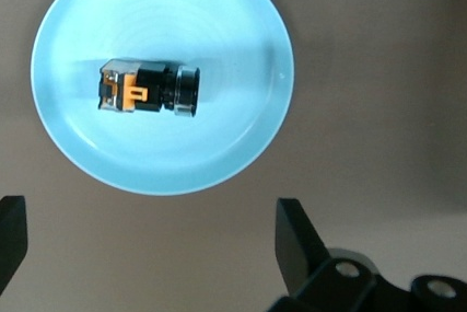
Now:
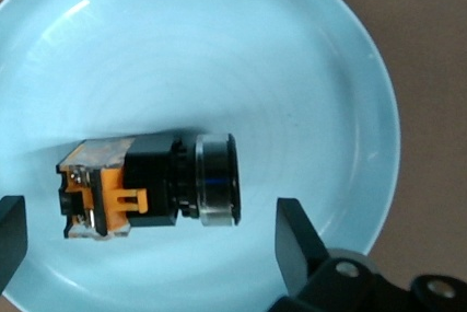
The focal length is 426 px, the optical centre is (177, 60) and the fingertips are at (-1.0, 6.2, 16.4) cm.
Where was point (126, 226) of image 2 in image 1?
[133, 107]
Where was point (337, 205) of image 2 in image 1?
[252, 122]
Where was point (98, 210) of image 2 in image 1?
[119, 96]
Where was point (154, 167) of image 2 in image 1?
[153, 78]
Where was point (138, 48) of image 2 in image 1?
[152, 10]
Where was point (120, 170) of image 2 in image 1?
[135, 76]
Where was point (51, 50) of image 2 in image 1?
[102, 3]
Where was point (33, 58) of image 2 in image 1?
[90, 6]
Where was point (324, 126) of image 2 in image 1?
[253, 74]
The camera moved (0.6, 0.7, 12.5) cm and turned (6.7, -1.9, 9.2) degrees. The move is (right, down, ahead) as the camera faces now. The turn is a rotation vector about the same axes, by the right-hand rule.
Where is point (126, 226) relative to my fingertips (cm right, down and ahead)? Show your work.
Match in image 1: (133, 107)
Lens distortion: small
With the camera's turn undone = (133, 107) rotated by (-6.7, 1.9, -9.2) degrees = (159, 163)
Shift in y = 163 − 226 = -63 px
Pixels from centre = 163 − 60 = 103 px
Depth = (focal length × move down − pixels from centre × move ahead) ÷ shift = (426 × 0.7 − 103 × 12.5) ÷ (-63) = (298.2 − 1287.5) ÷ (-63) = -989.3 ÷ (-63) = 15.7 cm
Right of the camera = (x − centre x) × depth ÷ focal length = (126 − 177) × 15.7 ÷ 426 = -1.9 cm
Down from the camera = (y − centre y) × depth ÷ focal length = (226 − 60) × 15.7 ÷ 426 = 6.1 cm
From the fingertips = (right, down, depth) − fingertips = (-1.9, 6.1, 15.7) − (-1.0, 6.2, 16.4) = (-0.9, -0.1, -0.7) cm
If I closed now, would that point be between the fingertips? yes
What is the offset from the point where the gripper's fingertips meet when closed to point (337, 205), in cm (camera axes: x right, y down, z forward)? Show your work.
Match in image 1: (252, 122)
Lens distortion: small
With the camera's turn undone = (252, 122) rotated by (-6.7, 1.9, -9.2) degrees = (282, 160)
Shift in x = 282 − 337 = -55 px
Pixels from centre = 282 − 177 = 105 px
Depth = (focal length × move right − pixels from centre × move ahead) ÷ shift = (426 × 0.6 − 105 × 12.5) ÷ (-55) = (255.6 − 1312.5) ÷ (-55) = -1056.9 ÷ (-55) = 19.2 cm
Right of the camera = (x − centre x) × depth ÷ focal length = (337 − 177) × 19.2 ÷ 426 = 7.2 cm
Down from the camera = (y − centre y) × depth ÷ focal length = (205 − 60) × 19.2 ÷ 426 = 6.5 cm
From the fingertips = (right, down, depth) − fingertips = (7.2, 6.5, 19.2) − (-1.0, 6.2, 16.4) = (8.2, 0.3, 2.8) cm
If I closed now, would that point be between the fingertips? no
